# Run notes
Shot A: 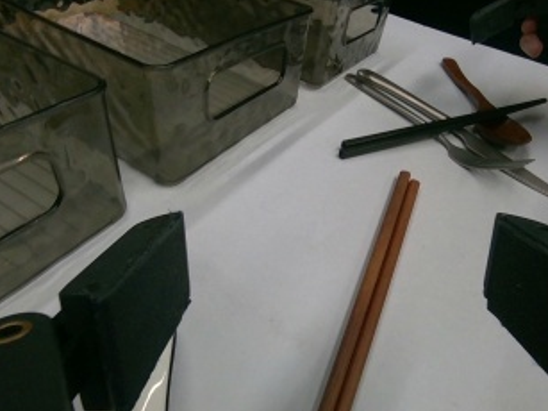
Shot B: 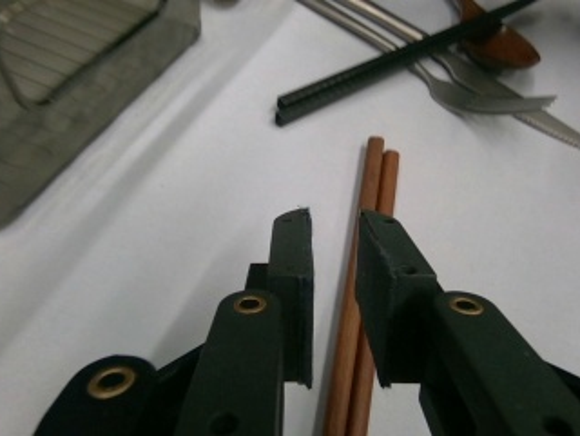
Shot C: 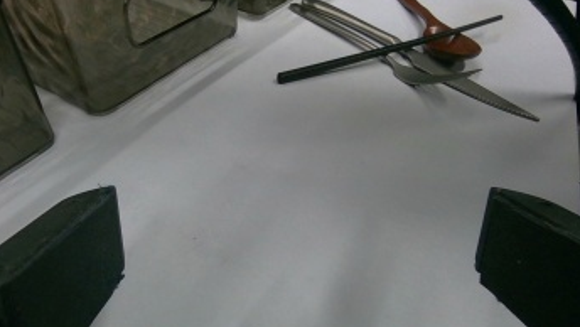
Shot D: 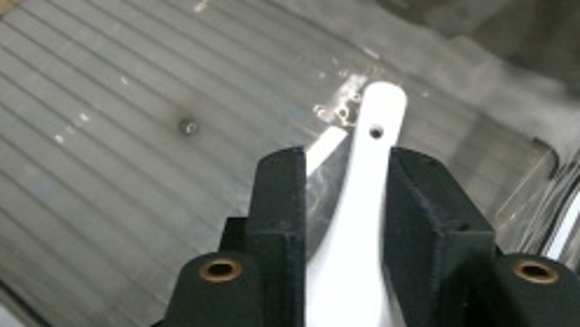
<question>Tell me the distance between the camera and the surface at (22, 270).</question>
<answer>7.0 inches</answer>
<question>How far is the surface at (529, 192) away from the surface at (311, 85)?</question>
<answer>3.7 inches</answer>
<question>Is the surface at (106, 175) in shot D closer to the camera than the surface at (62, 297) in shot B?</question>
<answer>No</answer>
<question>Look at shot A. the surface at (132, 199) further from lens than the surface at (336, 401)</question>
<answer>Yes</answer>
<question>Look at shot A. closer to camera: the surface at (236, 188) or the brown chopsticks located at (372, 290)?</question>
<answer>The brown chopsticks located at (372, 290)</answer>
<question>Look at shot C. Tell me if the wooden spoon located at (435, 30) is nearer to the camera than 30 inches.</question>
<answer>Yes</answer>
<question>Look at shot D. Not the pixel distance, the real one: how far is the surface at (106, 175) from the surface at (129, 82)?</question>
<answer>1.7 inches</answer>
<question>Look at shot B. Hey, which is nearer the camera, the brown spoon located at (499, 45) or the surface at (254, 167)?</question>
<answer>The surface at (254, 167)</answer>
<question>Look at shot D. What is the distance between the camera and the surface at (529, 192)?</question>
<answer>7.4 inches</answer>
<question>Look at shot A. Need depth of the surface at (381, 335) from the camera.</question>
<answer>7.2 inches</answer>
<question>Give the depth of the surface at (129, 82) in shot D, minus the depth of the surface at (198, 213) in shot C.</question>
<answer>1.6 inches</answer>
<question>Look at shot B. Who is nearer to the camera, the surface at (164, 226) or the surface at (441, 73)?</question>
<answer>The surface at (164, 226)</answer>
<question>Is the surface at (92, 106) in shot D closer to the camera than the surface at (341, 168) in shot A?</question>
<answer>Yes</answer>
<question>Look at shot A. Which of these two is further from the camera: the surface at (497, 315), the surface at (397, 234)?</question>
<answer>The surface at (397, 234)</answer>
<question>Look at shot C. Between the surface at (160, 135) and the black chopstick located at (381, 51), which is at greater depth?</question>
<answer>The black chopstick located at (381, 51)</answer>
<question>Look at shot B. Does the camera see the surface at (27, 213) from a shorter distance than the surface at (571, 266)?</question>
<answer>Yes</answer>
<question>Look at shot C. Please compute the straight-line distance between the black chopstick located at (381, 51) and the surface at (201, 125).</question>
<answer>6.5 inches</answer>
